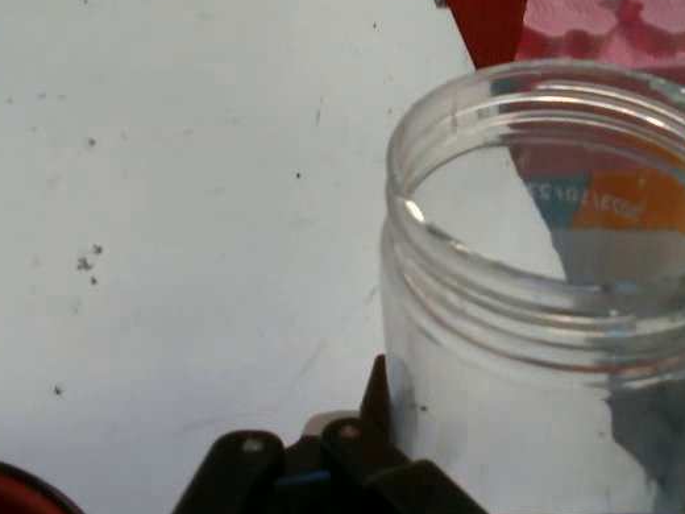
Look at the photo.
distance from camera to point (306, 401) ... 346 mm
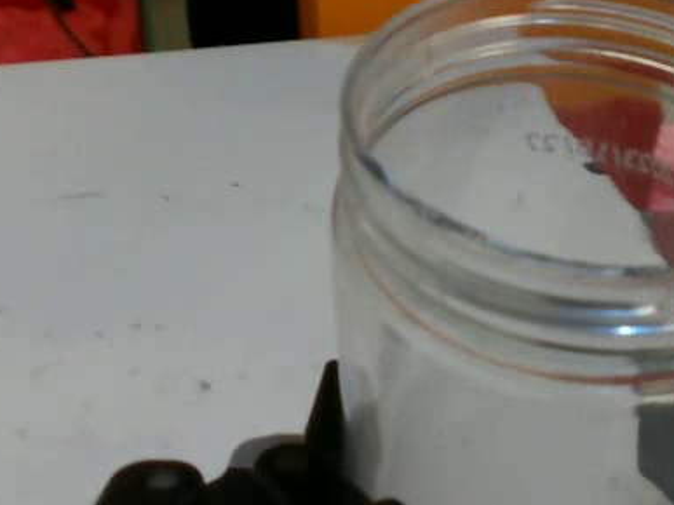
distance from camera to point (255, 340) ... 508 mm
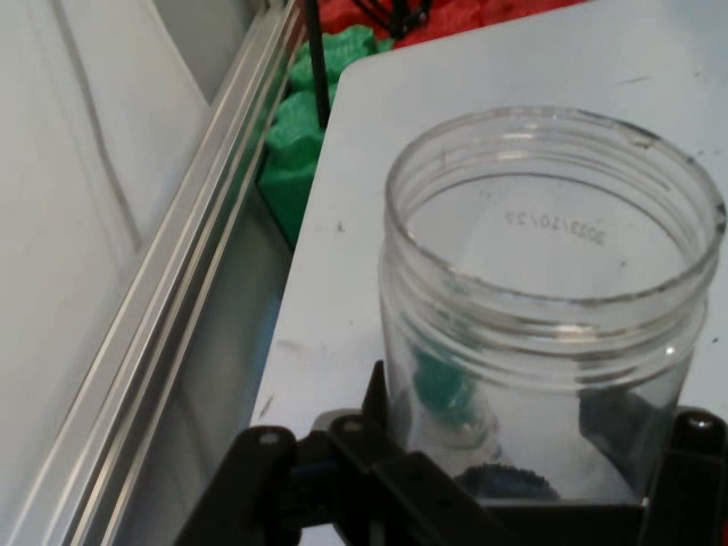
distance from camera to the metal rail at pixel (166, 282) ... 628 mm
